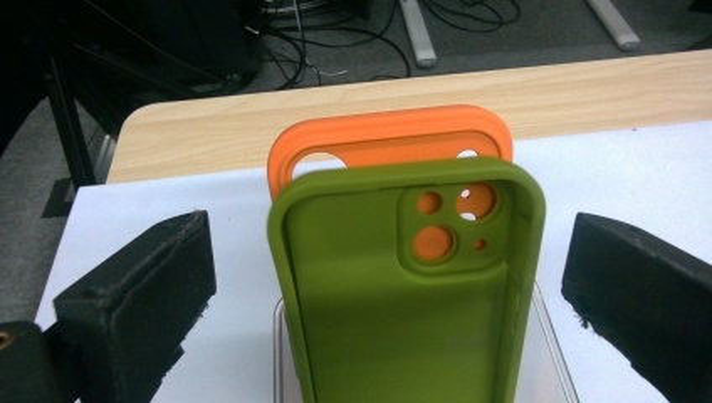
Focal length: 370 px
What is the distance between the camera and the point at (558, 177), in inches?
10 in.
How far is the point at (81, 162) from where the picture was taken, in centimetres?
98 cm.
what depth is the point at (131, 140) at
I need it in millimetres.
303 mm.
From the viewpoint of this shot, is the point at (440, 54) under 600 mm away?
No.
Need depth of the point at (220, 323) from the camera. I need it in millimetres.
211 mm.
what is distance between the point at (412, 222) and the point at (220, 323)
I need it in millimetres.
158 mm.
